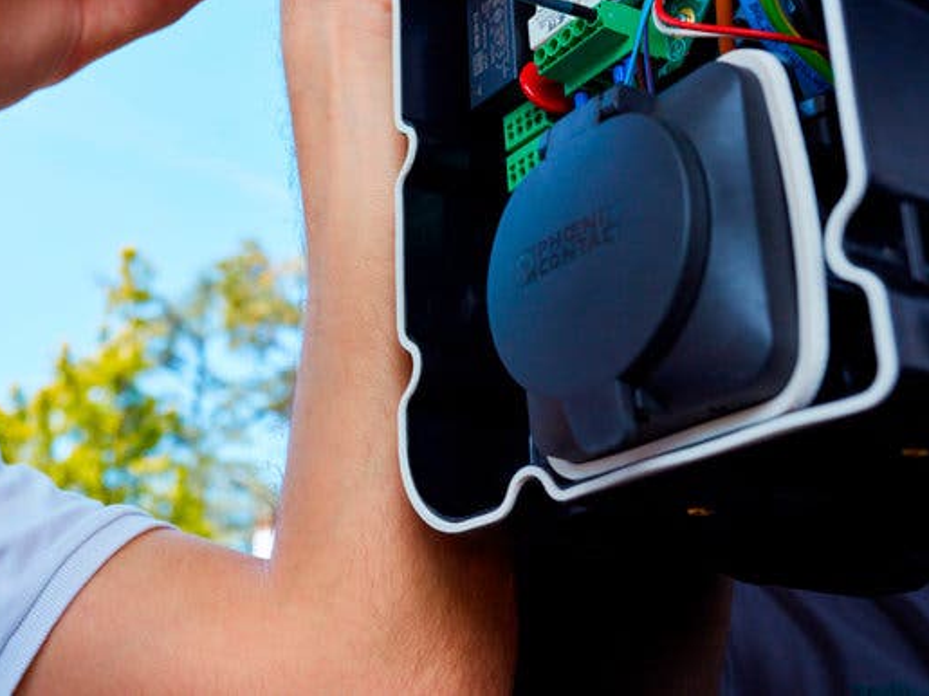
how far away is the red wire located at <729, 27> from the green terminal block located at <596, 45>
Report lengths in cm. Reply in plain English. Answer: Roughly 7.1cm in a straight line.
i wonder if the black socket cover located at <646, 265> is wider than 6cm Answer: yes
